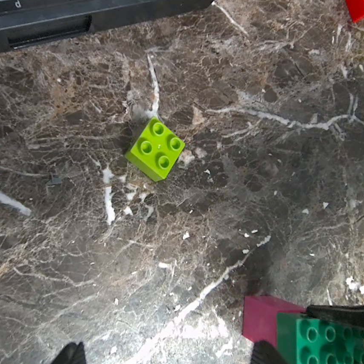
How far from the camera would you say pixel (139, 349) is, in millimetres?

206 mm

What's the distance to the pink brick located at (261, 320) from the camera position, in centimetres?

22.7 cm

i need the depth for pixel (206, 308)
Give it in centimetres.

23.4 cm

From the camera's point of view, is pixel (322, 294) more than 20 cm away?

yes

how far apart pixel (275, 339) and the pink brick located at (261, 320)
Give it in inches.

0.7 in

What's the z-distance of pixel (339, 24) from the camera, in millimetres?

341 mm

